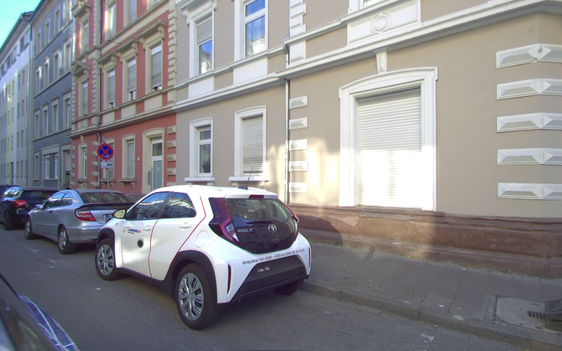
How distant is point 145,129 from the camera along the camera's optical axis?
1280cm

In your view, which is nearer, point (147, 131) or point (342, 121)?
point (342, 121)

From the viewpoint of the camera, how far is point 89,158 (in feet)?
53.6

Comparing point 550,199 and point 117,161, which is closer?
point 550,199

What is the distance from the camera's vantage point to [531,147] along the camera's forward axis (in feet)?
15.1

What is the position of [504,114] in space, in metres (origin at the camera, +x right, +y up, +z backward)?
(3.77, 0.97, -4.83)

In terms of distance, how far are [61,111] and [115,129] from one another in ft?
29.0

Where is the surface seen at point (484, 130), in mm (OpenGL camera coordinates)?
(3565, 730, -5013)

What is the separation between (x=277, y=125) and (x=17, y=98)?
33043 millimetres

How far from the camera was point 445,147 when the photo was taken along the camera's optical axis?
17.7 feet

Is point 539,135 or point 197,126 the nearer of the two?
point 539,135

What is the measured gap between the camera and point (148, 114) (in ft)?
39.8

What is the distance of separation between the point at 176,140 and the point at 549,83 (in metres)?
10.5

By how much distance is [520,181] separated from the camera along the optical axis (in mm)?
4709

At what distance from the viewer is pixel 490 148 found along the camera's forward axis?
496 cm

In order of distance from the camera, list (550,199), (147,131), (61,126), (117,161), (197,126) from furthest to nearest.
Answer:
(61,126), (117,161), (147,131), (197,126), (550,199)

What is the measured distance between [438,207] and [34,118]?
3060 cm

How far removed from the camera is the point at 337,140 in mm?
6773

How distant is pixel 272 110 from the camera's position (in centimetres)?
827

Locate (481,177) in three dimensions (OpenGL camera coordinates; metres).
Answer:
(3.53, -0.06, -5.04)

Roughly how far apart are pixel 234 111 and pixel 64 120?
16671mm

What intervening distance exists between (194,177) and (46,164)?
772 inches

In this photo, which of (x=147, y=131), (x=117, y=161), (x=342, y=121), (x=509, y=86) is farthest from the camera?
(x=117, y=161)
